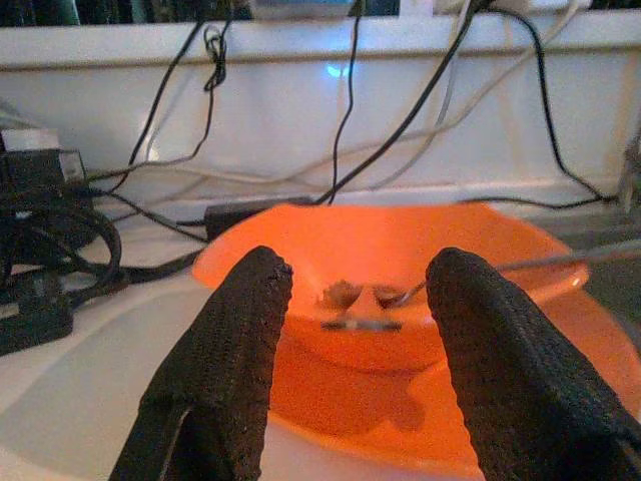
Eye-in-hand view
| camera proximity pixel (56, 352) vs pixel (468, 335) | Pixel (468, 335) |
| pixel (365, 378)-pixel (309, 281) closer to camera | Pixel (365, 378) |
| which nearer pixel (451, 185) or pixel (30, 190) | Pixel (30, 190) |
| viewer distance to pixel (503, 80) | 505 mm |
